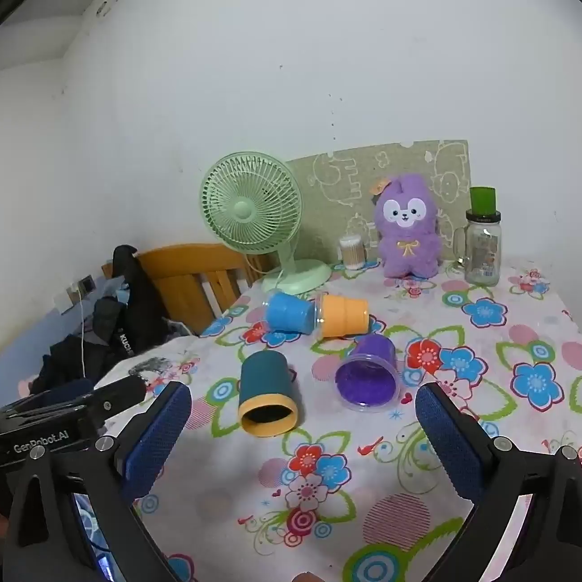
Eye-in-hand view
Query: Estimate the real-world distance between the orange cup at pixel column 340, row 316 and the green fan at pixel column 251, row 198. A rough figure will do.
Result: 275 millimetres
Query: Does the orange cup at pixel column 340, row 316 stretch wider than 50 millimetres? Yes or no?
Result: yes
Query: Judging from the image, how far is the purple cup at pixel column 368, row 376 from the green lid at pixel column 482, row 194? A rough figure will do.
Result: 378 millimetres
